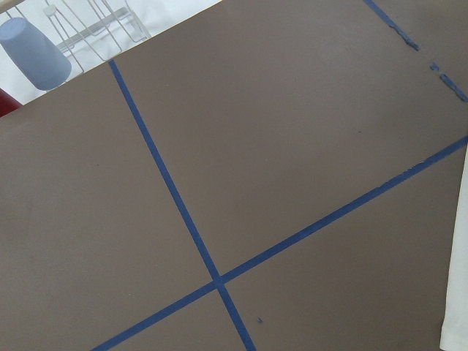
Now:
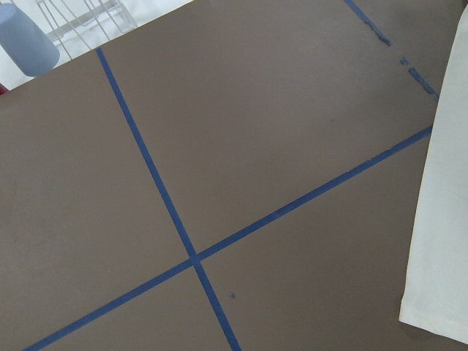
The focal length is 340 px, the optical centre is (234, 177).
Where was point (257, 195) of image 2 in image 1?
[282, 213]
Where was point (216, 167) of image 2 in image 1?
[237, 183]
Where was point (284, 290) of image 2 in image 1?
[314, 315]
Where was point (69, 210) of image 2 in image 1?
[87, 229]
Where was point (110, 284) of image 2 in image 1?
[130, 308]
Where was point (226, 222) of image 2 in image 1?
[250, 242]
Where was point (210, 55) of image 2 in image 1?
[228, 64]
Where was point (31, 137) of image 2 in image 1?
[46, 154]
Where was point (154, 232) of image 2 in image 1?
[175, 253]
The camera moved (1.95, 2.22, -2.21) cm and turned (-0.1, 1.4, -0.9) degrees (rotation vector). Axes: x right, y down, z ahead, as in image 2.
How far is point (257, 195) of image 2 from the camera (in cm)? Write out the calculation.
In image 1: (282, 213)
Lens distortion: small
With the camera's turn undone = (282, 213) rotated by (0.1, -1.4, 0.9) degrees = (273, 213)
Shift in y = 213 − 195 = 18 px
Pixels from centre = 213 − 177 = 36 px
Depth = (focal length × move down − pixels from centre × move ahead) / shift = (340 × 2.22 − 36 × (-2.21)) / 18 = (754.8 − (-79.56)) / 18 = 834.36 / 18 = 46.4 cm
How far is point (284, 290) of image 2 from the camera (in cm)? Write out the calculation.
In image 1: (314, 315)
Lens distortion: small
With the camera's turn undone = (314, 315) rotated by (0.1, -1.4, 0.9) degrees = (303, 315)
Shift in y = 315 − 290 = 25 px
Pixels from centre = 315 − 177 = 138 px
Depth = (focal length × move down − pixels from centre × move ahead) / shift = (340 × 2.22 − 138 × (-2.21)) / 25 = (754.8 − (-304.98)) / 25 = 1059.78 / 25 = 42.4 cm
